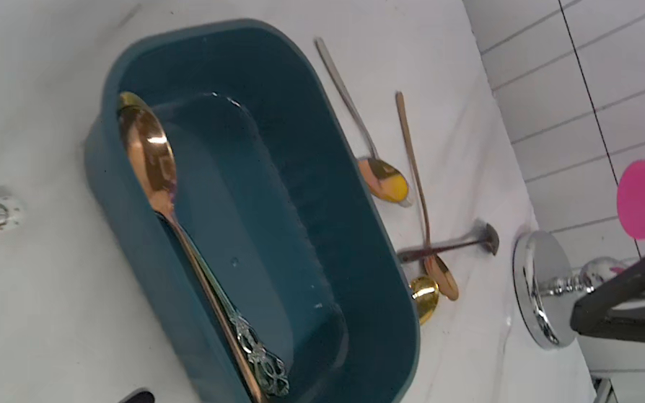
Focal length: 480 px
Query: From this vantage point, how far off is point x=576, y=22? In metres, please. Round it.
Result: Close to 0.72 metres.
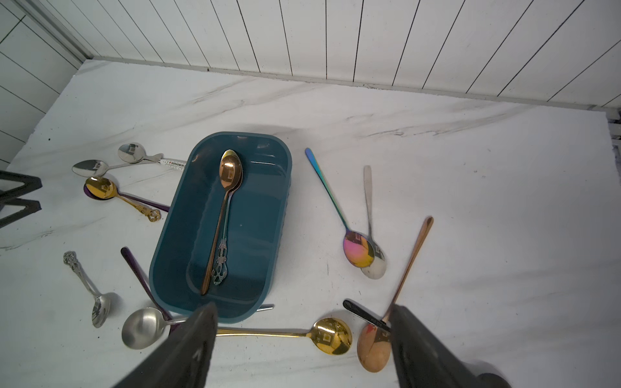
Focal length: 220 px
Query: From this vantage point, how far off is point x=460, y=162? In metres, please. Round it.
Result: Close to 0.35 metres.
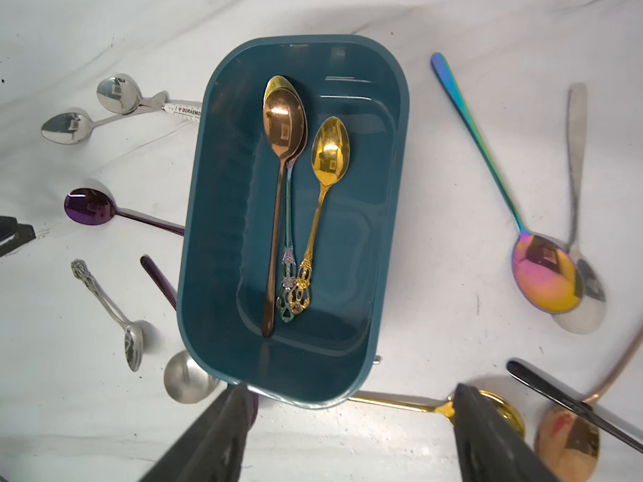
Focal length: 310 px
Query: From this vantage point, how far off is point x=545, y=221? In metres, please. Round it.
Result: Close to 0.22 metres.
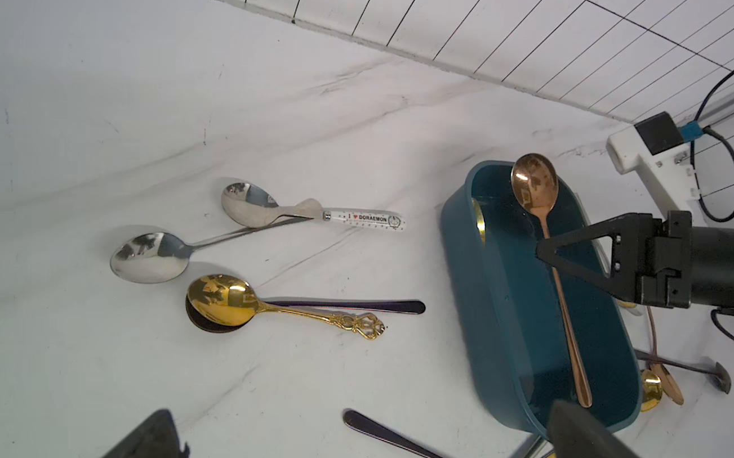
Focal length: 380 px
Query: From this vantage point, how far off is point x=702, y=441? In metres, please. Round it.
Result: Close to 0.50 metres.
